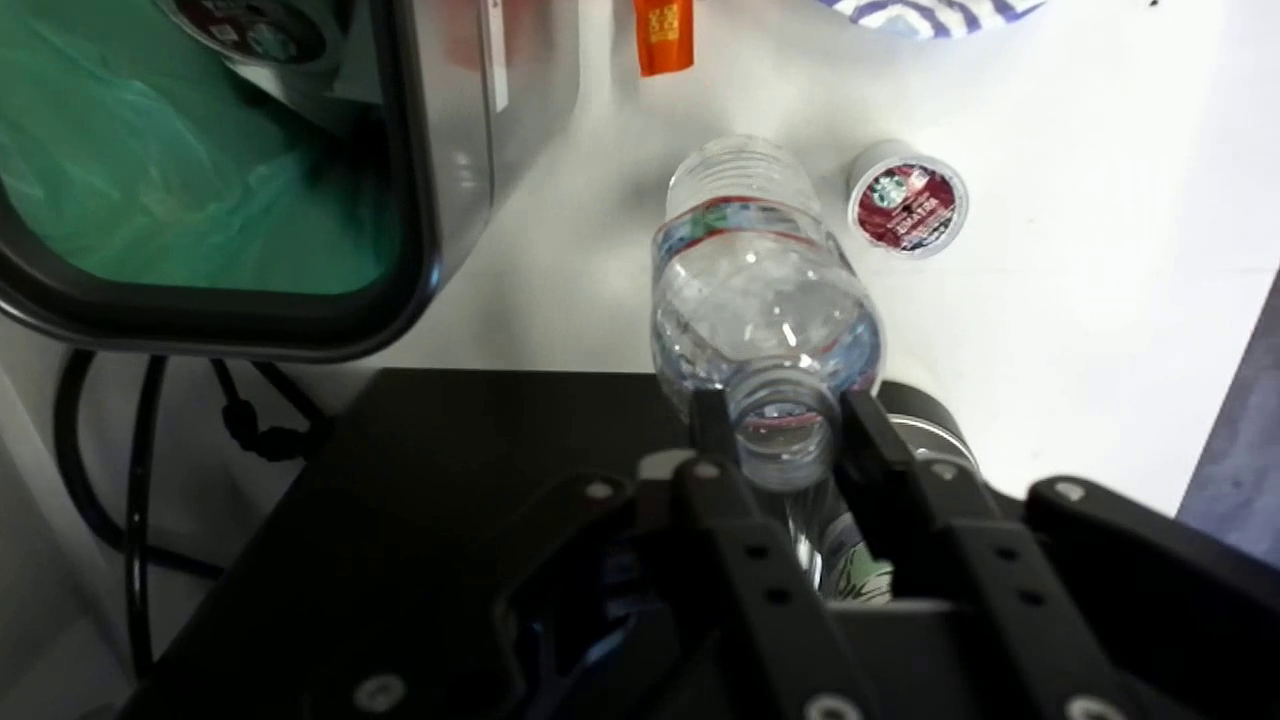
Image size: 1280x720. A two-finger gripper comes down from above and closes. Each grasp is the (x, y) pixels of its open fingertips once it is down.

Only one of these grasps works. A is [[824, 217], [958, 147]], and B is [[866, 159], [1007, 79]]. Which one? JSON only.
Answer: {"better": "A", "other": "finger_hits_object"}

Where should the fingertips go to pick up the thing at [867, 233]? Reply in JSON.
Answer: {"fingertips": [[834, 237], [958, 137]]}

